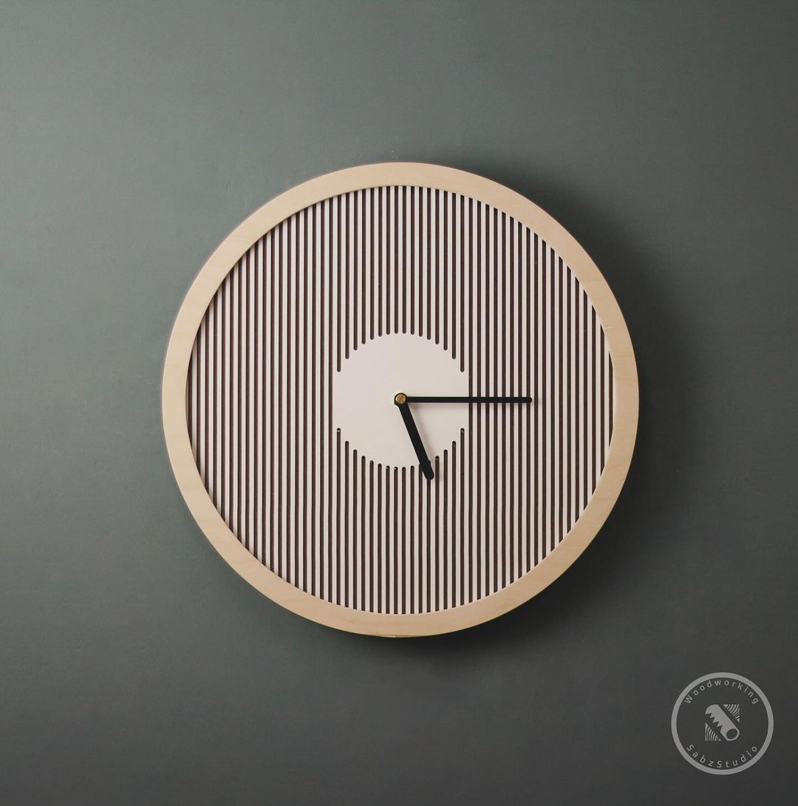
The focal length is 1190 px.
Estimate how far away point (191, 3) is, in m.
1.001
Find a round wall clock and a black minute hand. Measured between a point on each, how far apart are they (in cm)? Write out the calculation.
Round wall clock: at (398, 398), depth ≈ 93.5 cm
Black minute hand: at (462, 398), depth ≈ 94.2 cm
Offset across the image ≈ 5.1 cm
Depth offset = 94.2 − 93.5 = 0.7 cm
Total distance = √(offset across the image² + depth offset²) = √(5.1² + 0.7²) = 5.1 cm
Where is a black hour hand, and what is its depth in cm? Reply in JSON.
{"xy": [414, 435], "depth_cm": 93.4}
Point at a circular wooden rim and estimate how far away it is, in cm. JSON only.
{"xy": [213, 284], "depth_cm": 95.2}
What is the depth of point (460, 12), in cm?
100.1
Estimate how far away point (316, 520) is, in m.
0.948
